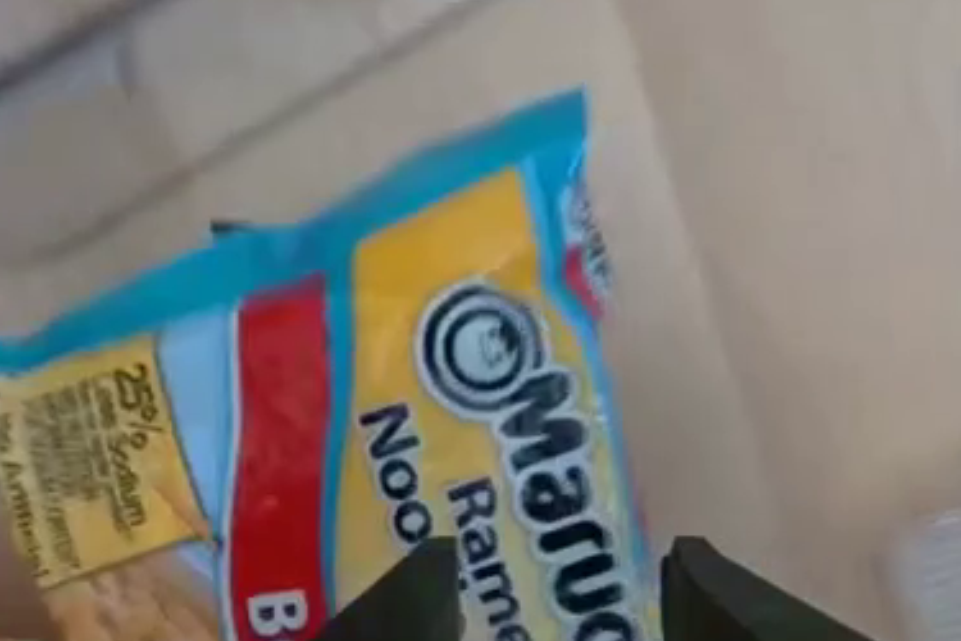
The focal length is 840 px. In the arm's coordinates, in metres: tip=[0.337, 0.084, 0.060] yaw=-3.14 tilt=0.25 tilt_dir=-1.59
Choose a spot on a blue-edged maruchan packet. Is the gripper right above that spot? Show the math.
Blue-edged maruchan packet: pixel (449, 496)
Where the gripper would land: (561, 541)
Error right in the picture: about -0.018 m
Error up in the picture: about 0.007 m
Picture right, in the arm's axes = (cos(yaw), sin(yaw)) = (cos(-3.14), sin(-3.14)) = (-1.000, -0.002)
Picture up, in the arm's axes = (-sin(yaw), cos(yaw)) = (0.002, -1.000)
Move = error right * picture right + error up * picture up = -0.018 * (-1.000, -0.002) + 0.007 * (0.002, -1.000) = (0.018, -0.007) m
New position = tip + move = (0.337, 0.084) + (0.018, -0.007) = (0.355, 0.077) m
Length of the move = sqrt(0.018^2 + (-0.007)^2) = 0.019 m
Lined up (within 0.02 m)? 0.019 < 0.02, so yes
